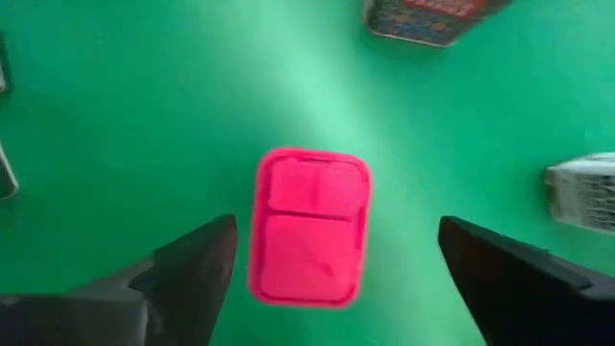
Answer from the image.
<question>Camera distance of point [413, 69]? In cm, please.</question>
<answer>About 20.4 centimetres.</answer>
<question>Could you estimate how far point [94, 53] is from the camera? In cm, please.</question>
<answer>About 19.3 centimetres.</answer>
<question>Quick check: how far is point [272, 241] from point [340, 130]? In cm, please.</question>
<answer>About 10.7 centimetres.</answer>
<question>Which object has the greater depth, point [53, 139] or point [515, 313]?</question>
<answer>Point [53, 139].</answer>
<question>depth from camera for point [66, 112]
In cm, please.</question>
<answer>About 19.4 centimetres.</answer>
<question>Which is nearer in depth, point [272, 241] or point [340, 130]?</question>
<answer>Point [272, 241].</answer>
